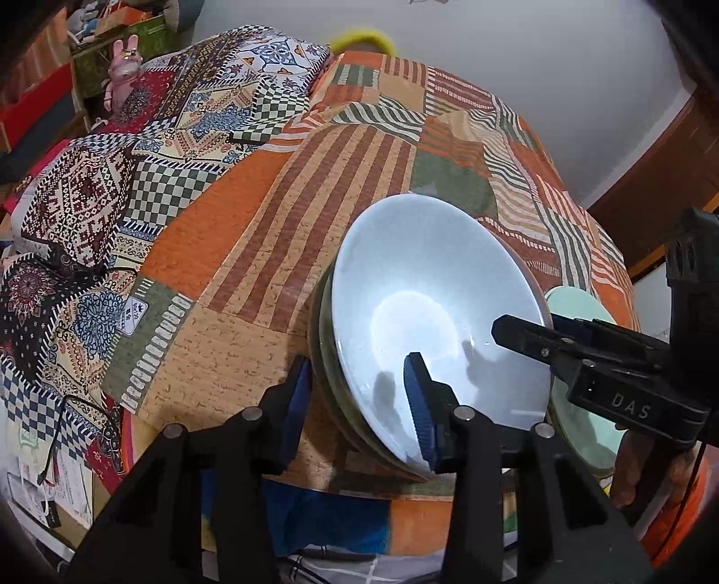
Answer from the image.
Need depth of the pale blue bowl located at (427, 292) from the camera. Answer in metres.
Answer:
0.172 metres
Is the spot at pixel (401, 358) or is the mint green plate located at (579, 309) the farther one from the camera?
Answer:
The mint green plate located at (579, 309)
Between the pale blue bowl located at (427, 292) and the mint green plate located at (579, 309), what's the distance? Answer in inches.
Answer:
7.5 inches
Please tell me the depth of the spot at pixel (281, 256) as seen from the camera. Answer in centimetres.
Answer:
19.4 centimetres
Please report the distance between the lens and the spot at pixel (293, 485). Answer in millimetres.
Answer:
119 millimetres
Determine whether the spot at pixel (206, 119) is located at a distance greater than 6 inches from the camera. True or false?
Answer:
True
